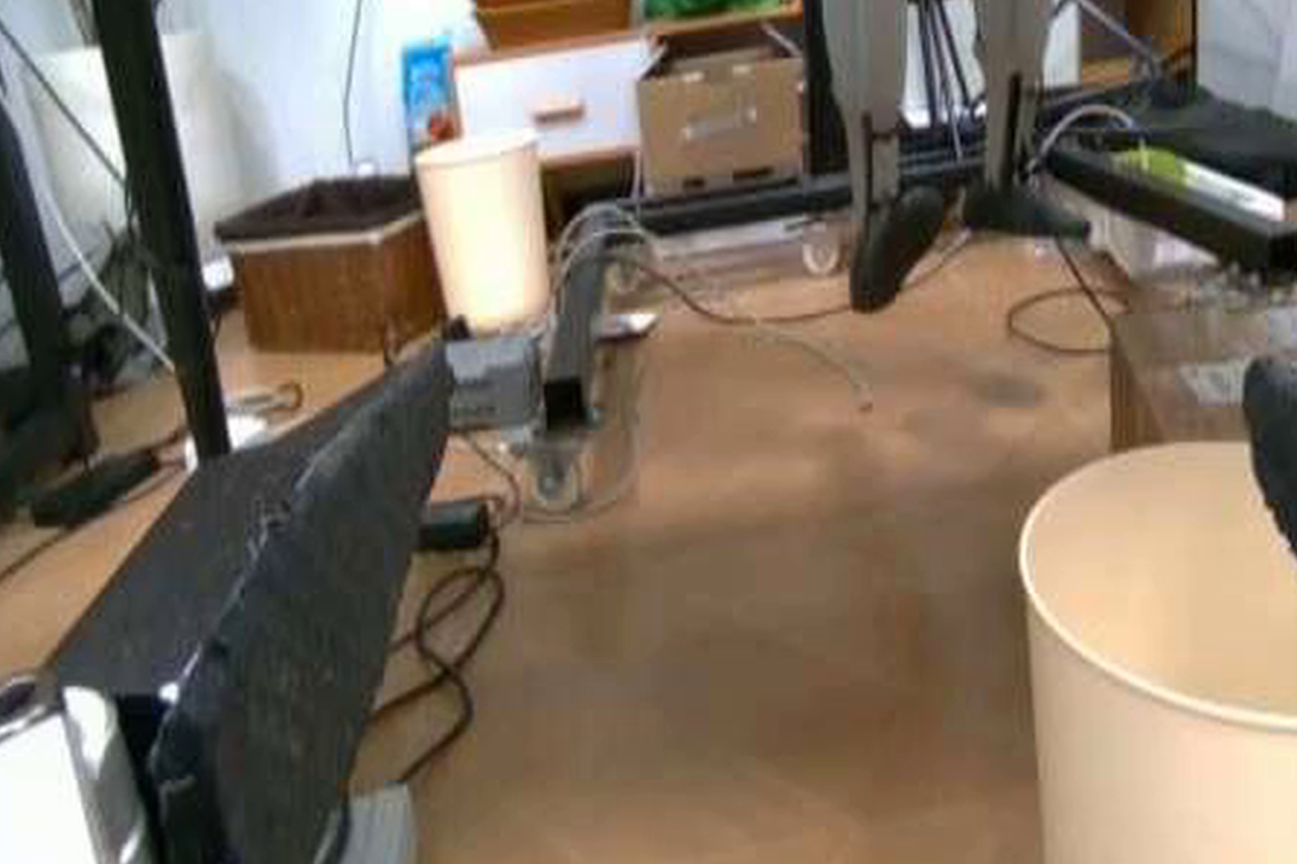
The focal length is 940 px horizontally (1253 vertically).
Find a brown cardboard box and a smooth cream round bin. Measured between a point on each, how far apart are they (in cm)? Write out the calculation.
Brown cardboard box: at (719, 114), depth ≈ 206.2 cm
Smooth cream round bin: at (1243, 827), depth ≈ 40.7 cm
Offset in the image plane ≈ 63.5 cm
Depth offset = 206.2 - 40.7 = 165.5 cm
Total distance = √(offset in the image plane² + depth offset²) = √(63.5² + 165.5²) = 177.3 cm
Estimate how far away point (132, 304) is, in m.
1.970
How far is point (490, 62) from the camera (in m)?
2.203
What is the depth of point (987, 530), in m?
1.075
